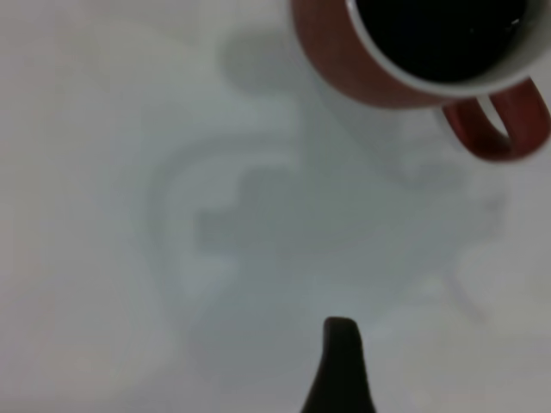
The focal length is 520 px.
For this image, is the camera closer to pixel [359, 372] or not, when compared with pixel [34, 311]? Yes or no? Yes
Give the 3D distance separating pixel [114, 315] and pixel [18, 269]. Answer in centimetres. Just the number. 5.5
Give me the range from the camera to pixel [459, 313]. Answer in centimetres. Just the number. 30.6
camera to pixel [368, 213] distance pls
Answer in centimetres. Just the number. 28.7
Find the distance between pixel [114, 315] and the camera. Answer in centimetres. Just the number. 28.6
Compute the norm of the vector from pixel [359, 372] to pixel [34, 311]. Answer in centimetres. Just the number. 23.1
